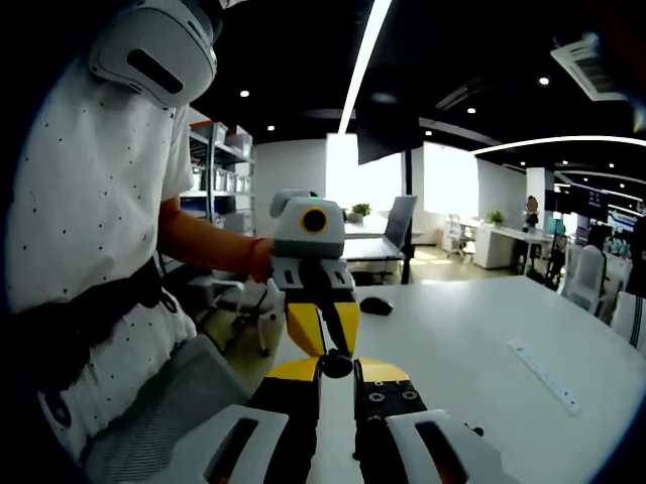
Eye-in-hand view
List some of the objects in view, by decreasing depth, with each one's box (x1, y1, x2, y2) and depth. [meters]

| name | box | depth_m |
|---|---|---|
| white office chair | [447, 214, 474, 261] | 3.934 |
| green potted plant | [487, 211, 505, 226] | 3.370 |
| green potted plant | [347, 204, 371, 223] | 3.357 |
| white desk | [473, 225, 551, 274] | 3.135 |
| white storage bin | [225, 171, 236, 192] | 2.253 |
| white storage bin | [214, 168, 227, 192] | 1.960 |
| white storage bin | [214, 122, 228, 144] | 1.785 |
| black computer mouse | [359, 296, 393, 316] | 0.619 |

